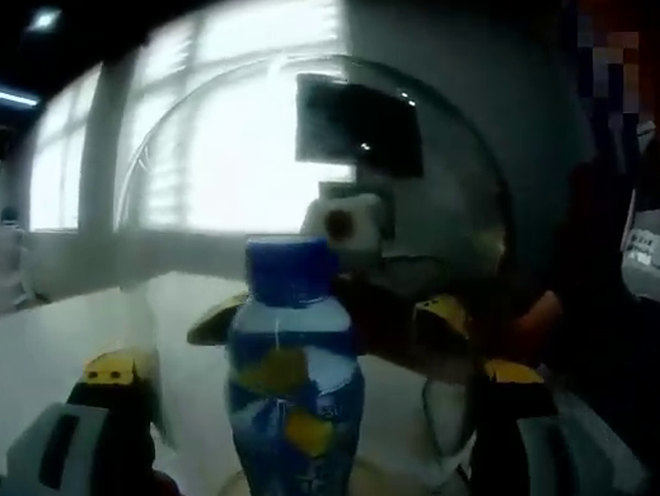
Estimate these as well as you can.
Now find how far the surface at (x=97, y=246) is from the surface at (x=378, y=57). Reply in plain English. Straight-line distance, the surface at (x=378, y=57) to the surface at (x=97, y=246): 2.50 meters.
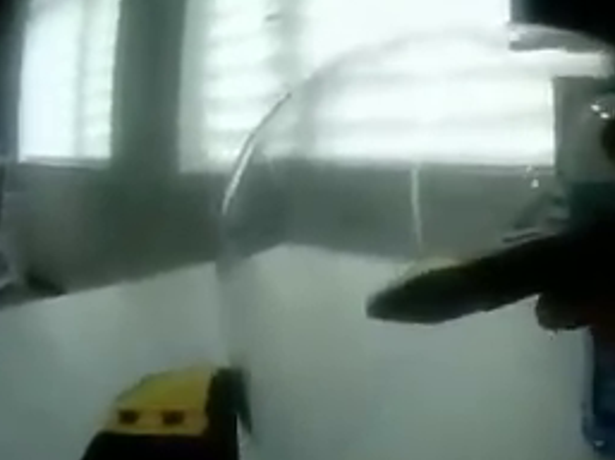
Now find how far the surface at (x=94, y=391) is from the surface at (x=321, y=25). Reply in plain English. Straight-line distance, the surface at (x=321, y=25) to the surface at (x=94, y=391): 1.50 meters.
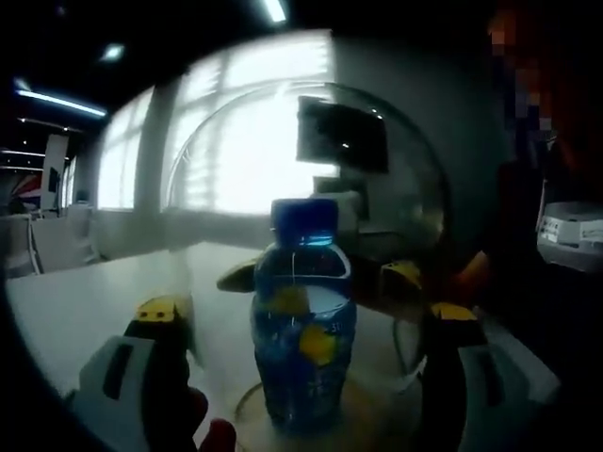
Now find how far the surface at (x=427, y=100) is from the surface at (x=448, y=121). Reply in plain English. Straight-line distance, the surface at (x=448, y=121) to the surface at (x=427, y=100): 0.21 meters.
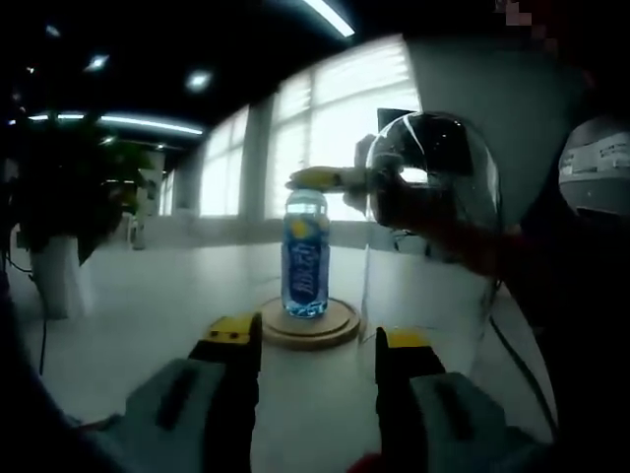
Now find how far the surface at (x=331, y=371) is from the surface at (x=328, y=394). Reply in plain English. Straight-line distance, the surface at (x=328, y=394) to the surface at (x=331, y=371): 0.04 meters.
